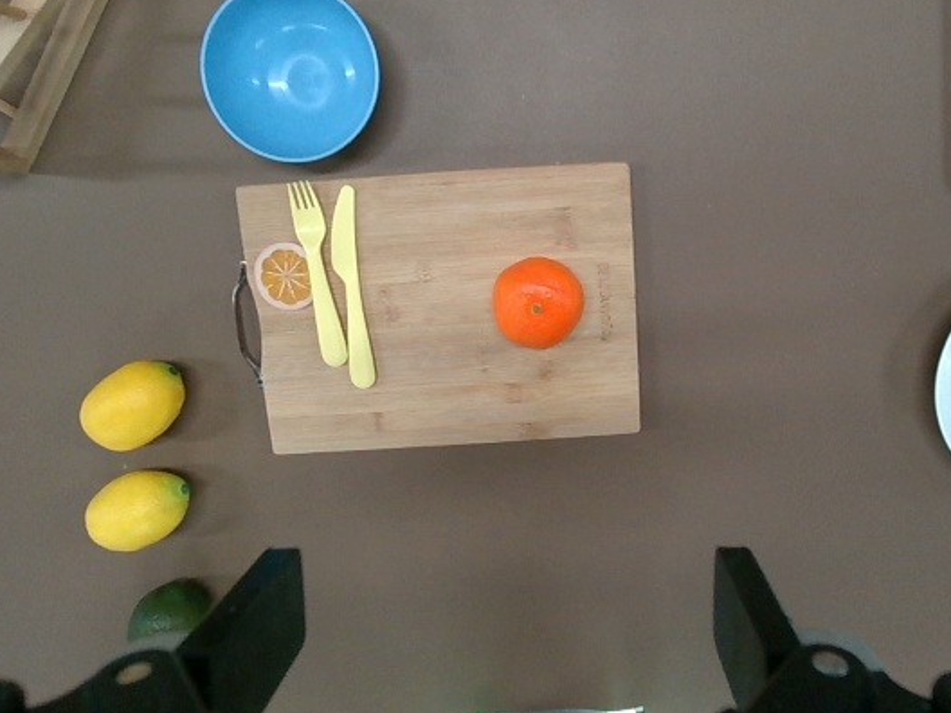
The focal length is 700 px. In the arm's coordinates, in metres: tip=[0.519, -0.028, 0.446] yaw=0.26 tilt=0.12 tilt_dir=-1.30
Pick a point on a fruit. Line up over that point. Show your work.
Fruit: pixel (539, 296)
Going straight down, the gripper lands at: (541, 274)
Gap right in the picture ≈ -0.002 m
Gap up in the picture ≈ -0.015 m
Picture right, in the arm's axes = (cos(yaw), sin(yaw)) = (cos(0.26), sin(0.26)) = (0.966, 0.257)
Picture up, in the arm's axes = (-sin(yaw), cos(yaw)) = (-0.257, 0.966)
Move = gap right * picture right + gap up * picture up = -0.002 * (0.966, 0.257) + (-0.015) * (-0.257, 0.966) = (0.002, -0.015) m
Target = tip + move = (0.519, -0.028) + (0.002, -0.015) = (0.521, -0.043) m
Distance to move = sqrt(0.002^2 + (-0.015)^2) = 0.015 m
Lined up already (within 0.02 m)? 0.015 < 0.02, so yes
